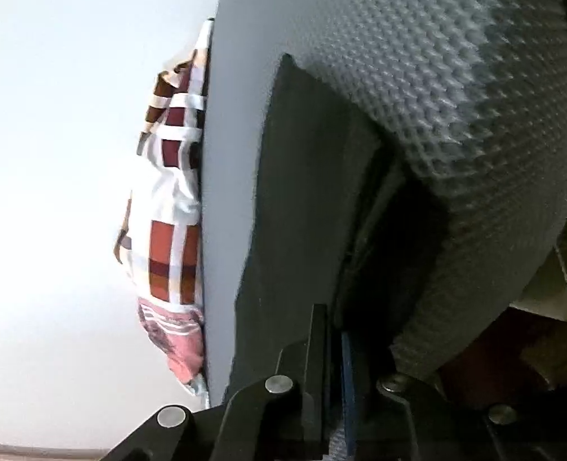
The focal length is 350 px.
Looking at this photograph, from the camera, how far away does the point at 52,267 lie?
0.775 metres

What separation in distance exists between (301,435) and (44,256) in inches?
36.86

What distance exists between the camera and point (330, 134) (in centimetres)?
13.4

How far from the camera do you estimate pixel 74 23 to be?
531 millimetres

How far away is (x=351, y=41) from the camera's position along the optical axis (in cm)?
12.6

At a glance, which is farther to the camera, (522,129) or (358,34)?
(358,34)

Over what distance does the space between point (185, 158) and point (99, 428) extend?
4.051 feet

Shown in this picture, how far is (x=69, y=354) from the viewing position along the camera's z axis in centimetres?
91.4

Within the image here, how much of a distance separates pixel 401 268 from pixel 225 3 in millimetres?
511

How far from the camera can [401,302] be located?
0.107 metres

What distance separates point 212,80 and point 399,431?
1.810 ft

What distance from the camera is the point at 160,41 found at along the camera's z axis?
61.1 cm

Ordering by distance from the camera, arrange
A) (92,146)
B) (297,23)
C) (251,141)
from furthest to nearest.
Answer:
(92,146)
(251,141)
(297,23)

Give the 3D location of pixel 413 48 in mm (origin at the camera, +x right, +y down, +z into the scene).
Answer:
(39, -57, 92)

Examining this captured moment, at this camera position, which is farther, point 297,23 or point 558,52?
point 297,23

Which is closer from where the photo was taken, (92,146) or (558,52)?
(558,52)

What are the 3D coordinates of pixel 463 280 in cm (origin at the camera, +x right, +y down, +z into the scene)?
(6.0, 1.7, 10.4)

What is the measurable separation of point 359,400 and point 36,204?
2.902 feet

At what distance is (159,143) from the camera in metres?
0.630

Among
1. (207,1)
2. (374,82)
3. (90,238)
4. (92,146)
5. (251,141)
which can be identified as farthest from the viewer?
(90,238)

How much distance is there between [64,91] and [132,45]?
0.588ft

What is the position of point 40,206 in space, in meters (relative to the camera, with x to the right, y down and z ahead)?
(-0.600, -0.054, 0.696)

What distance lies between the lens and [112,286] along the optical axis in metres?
0.854
